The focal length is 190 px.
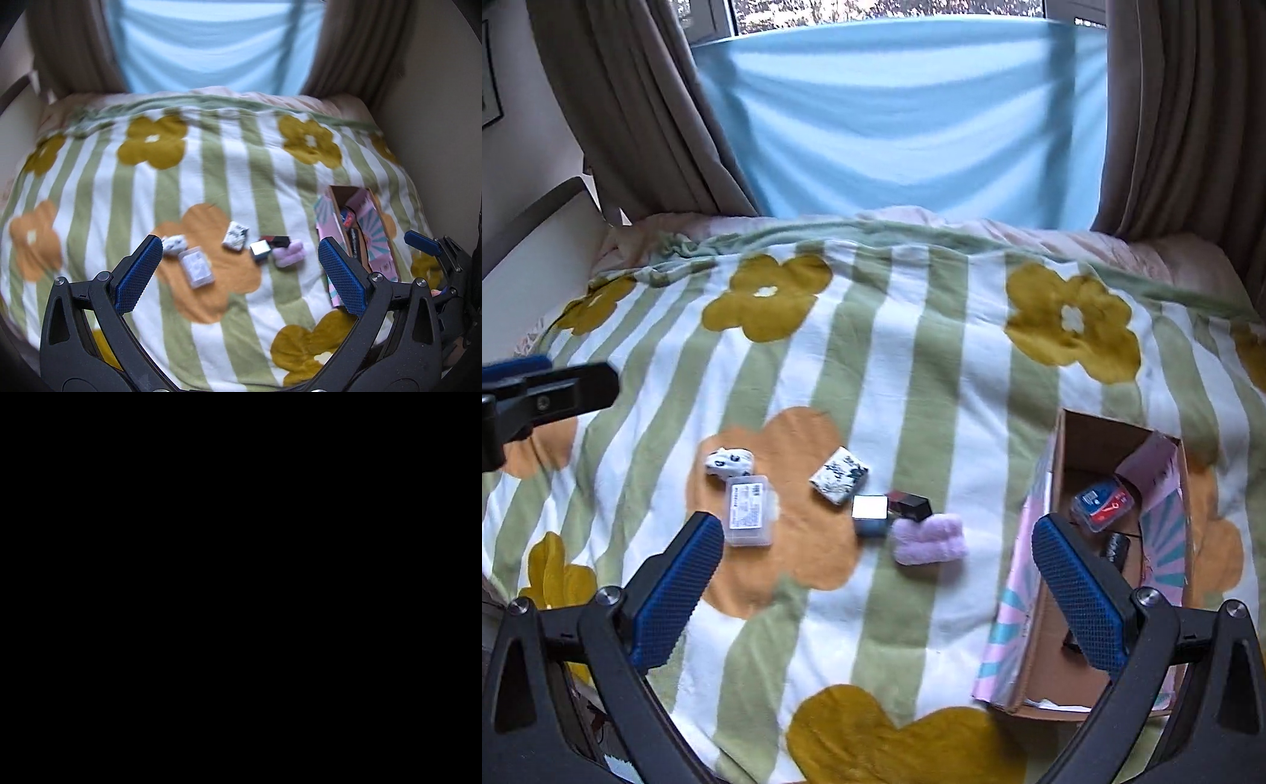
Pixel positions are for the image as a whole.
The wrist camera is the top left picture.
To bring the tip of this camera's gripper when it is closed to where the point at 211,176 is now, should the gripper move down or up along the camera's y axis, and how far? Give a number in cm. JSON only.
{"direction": "up", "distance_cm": 6.2}

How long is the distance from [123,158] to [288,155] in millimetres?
526

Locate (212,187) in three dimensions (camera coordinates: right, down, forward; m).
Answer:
(-0.078, 0.007, 0.515)

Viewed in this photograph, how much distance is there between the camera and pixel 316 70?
76.4cm

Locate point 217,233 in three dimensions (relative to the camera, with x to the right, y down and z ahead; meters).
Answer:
(-0.060, 0.123, 0.458)

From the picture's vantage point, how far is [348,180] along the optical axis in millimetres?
565

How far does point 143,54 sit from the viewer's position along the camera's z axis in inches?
27.57

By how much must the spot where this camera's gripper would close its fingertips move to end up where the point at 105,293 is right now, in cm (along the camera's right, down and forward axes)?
(-5.6, 1.0, -7.8)

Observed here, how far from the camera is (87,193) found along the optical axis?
1.367ft

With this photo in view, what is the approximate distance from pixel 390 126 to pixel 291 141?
781 mm

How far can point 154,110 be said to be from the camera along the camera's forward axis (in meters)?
0.627

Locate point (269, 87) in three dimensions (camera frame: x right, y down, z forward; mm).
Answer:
(174, -603, 1027)

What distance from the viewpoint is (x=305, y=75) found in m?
0.975

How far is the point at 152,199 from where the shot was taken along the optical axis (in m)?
0.460

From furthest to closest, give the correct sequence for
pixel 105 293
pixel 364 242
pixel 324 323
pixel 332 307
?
pixel 364 242, pixel 332 307, pixel 324 323, pixel 105 293

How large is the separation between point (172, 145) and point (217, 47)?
652 millimetres

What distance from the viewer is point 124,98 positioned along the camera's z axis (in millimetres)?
672

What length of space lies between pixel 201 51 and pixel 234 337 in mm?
1158

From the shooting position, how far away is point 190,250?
39.8 centimetres

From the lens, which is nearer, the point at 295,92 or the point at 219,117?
the point at 219,117

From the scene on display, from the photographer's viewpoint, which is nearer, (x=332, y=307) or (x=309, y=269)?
(x=332, y=307)

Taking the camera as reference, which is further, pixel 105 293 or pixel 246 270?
pixel 246 270

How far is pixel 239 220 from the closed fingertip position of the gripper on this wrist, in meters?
0.358

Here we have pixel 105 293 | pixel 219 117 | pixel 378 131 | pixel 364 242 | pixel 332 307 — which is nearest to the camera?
pixel 105 293

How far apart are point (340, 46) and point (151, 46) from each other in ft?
3.127

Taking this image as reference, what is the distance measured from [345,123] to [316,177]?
18.03 inches

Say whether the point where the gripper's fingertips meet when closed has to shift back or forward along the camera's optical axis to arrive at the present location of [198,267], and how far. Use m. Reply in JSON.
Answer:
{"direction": "forward", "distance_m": 0.247}
